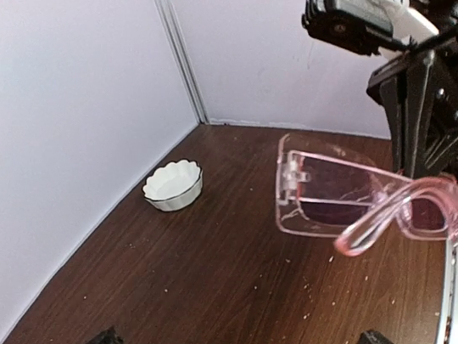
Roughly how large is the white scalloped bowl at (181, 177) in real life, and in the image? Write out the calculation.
True size ~ 13.2 cm
Edge pixels: (146, 199), (202, 173)
Size in pixels = sqrt((202 - 146)**2 + (199 - 173)**2) = 62 px
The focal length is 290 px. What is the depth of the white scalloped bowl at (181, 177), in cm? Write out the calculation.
Distance = focal length * true size / size in pixels = 290 * 13.2 / 62 = 61.7 cm
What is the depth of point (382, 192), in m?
0.124
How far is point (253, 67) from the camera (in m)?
0.731
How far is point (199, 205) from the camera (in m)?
0.594
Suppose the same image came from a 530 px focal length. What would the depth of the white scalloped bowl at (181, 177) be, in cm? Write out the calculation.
Distance = focal length * true size / size in pixels = 530 * 13.2 / 62 = 112.8 cm
